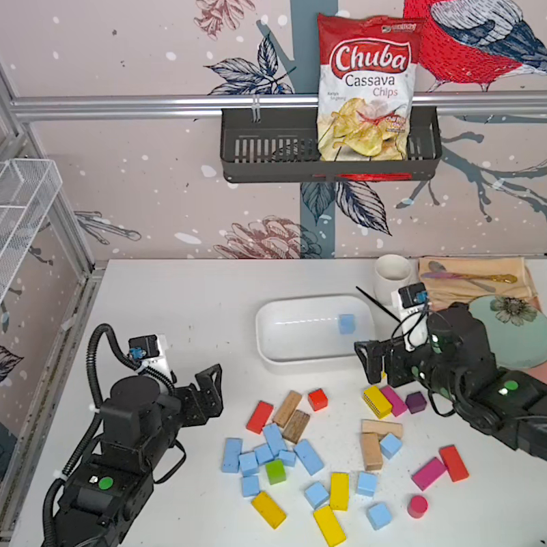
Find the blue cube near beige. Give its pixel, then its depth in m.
(389, 446), 0.897 m
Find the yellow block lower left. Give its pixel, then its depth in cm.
(265, 507), 85.0 cm
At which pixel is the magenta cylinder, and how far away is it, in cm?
(417, 507), 83.0 cm
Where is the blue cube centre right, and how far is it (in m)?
(367, 485), 0.870 m
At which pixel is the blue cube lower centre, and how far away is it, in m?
(316, 493), 0.852 m
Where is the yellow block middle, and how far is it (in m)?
(341, 484), 0.871 m
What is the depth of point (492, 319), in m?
1.101
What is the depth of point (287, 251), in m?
1.251
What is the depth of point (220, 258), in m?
1.260
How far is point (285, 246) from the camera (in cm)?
123.6
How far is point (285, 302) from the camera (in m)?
1.064
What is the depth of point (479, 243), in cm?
123.8
